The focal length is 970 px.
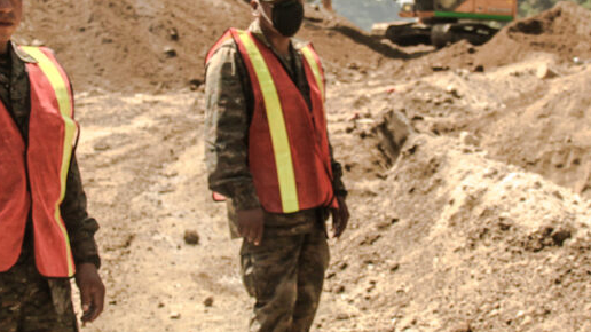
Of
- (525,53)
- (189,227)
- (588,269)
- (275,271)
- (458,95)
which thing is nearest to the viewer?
(275,271)

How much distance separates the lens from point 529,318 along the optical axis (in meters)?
5.08

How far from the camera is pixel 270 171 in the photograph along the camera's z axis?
418cm

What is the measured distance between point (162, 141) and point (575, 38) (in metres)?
12.1

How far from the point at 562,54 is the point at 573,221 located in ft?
50.5

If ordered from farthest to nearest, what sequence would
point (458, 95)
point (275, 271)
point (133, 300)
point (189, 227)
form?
point (458, 95) > point (189, 227) > point (133, 300) > point (275, 271)

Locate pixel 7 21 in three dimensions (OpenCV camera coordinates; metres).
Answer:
(-0.82, -0.41, 2.71)

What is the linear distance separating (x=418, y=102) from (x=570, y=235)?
8.39 m

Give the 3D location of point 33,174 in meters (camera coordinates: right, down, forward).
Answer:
(-0.74, 0.02, 2.73)

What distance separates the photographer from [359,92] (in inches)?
648

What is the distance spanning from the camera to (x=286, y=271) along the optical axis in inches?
166

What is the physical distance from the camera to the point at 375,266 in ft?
22.7

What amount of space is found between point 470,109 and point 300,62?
32.3 feet

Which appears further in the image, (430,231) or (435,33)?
(435,33)

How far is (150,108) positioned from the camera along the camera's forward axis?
15.7 metres

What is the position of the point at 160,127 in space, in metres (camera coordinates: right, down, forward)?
(-1.90, -0.54, 13.63)

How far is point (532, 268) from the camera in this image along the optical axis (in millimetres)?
5502

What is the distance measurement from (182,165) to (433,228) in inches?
187

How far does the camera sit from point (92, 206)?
9019mm

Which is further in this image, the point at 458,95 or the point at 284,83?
the point at 458,95

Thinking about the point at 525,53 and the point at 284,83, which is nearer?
the point at 284,83

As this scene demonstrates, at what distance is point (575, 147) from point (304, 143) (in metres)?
5.20

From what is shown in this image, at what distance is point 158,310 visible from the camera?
20.4 feet
